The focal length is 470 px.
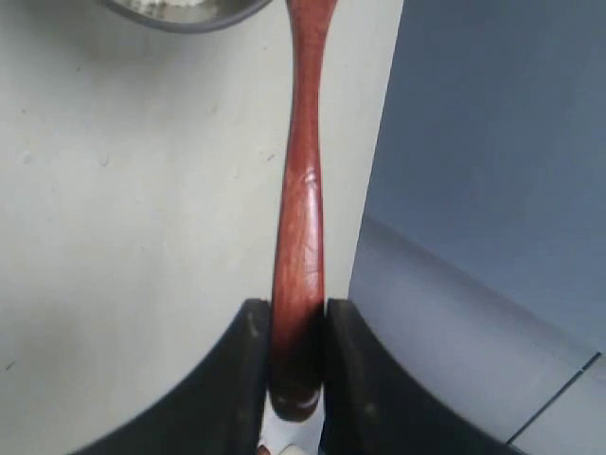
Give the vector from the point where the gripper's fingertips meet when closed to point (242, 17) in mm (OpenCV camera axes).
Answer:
(-20, -99, 45)

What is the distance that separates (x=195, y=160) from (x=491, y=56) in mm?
517

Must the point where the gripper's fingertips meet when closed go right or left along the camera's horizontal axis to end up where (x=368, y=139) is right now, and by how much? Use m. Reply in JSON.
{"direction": "right", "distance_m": 0.073}

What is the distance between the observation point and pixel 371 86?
44.2cm

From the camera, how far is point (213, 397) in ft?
0.24

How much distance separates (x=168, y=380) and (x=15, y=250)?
8.52 inches

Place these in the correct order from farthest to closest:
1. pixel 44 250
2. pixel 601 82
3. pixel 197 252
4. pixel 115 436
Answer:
pixel 601 82 > pixel 197 252 > pixel 44 250 > pixel 115 436

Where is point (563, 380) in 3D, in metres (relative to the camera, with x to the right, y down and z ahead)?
(0.540, 0.354, 0.969)

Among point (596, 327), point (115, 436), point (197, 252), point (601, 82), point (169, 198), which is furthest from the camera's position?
point (596, 327)

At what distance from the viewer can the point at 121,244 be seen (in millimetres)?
266

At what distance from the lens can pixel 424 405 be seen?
0.238 feet

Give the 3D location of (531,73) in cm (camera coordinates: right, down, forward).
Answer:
(30.6, -17.9, 62.6)

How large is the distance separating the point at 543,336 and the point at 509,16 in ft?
2.07

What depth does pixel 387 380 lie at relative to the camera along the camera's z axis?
0.262 ft

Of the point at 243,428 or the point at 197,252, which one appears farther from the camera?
the point at 197,252

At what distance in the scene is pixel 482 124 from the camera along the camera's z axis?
0.71 m

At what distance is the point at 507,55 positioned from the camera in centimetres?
63.2

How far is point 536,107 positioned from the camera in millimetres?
649

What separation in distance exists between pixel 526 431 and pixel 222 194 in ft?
3.78

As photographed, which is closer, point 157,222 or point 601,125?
point 157,222

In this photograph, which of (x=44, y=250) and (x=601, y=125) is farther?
(x=601, y=125)

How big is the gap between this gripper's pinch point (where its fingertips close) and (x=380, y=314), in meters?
1.15

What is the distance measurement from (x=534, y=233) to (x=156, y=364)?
647mm

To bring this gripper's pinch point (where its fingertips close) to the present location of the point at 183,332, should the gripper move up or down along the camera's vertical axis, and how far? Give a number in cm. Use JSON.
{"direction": "down", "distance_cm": 6.6}

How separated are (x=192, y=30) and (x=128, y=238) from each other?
15.3 centimetres

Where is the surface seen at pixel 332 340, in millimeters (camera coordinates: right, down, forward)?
(7, 28, 98)

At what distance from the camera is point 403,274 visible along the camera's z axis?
1073mm
